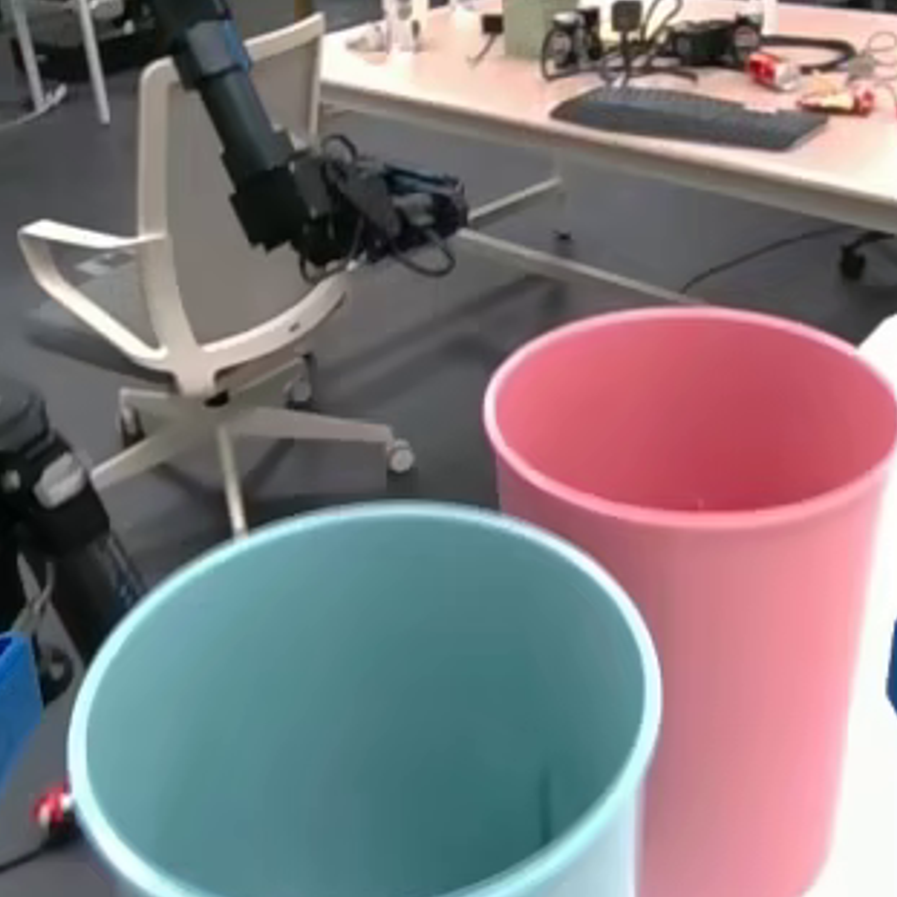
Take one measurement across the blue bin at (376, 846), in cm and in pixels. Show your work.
Actual span ≈ 13.0 cm
Opposite edges: (122, 879), (633, 879)
Apparent span = 633 - 122 = 511 px
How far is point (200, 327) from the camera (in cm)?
198.0
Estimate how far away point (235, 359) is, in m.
1.985
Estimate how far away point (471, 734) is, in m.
0.410
